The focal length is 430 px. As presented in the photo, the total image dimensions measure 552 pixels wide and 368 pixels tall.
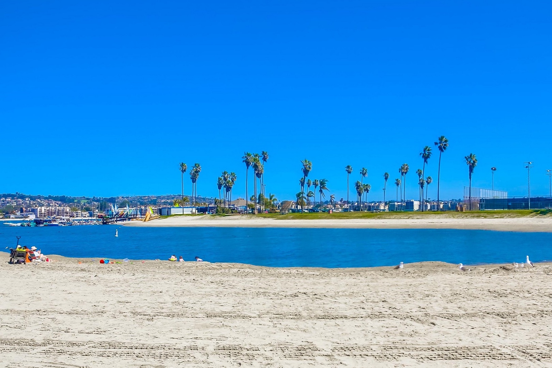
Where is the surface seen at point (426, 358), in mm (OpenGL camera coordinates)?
(2393, -2772, -6879)

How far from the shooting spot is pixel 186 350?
7379 millimetres

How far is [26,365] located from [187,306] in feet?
14.5

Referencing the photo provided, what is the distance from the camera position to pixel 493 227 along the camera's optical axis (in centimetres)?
5166

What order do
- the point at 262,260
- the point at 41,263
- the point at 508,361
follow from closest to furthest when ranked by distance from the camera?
the point at 508,361
the point at 41,263
the point at 262,260

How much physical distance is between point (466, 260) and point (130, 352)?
2035 centimetres

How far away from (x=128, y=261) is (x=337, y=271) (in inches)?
461

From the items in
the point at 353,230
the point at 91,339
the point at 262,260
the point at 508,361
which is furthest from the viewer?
the point at 353,230

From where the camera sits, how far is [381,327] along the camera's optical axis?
862 cm

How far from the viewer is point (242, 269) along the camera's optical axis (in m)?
18.7

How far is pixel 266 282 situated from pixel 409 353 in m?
7.93

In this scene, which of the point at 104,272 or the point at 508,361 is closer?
the point at 508,361

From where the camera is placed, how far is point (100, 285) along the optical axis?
1406 centimetres

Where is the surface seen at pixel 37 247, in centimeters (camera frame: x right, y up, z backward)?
(-2153, -574, -3906)

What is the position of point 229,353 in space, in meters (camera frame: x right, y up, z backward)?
(-0.78, -2.84, -7.23)

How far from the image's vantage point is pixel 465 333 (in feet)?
26.8

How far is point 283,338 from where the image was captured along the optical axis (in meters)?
7.97

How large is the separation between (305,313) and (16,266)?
1616cm

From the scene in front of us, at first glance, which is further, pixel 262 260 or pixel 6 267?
pixel 262 260

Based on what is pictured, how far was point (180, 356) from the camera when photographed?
23.4 feet

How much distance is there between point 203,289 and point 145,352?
5.86m

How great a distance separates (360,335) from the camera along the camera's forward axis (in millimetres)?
8062

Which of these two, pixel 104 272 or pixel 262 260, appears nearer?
pixel 104 272
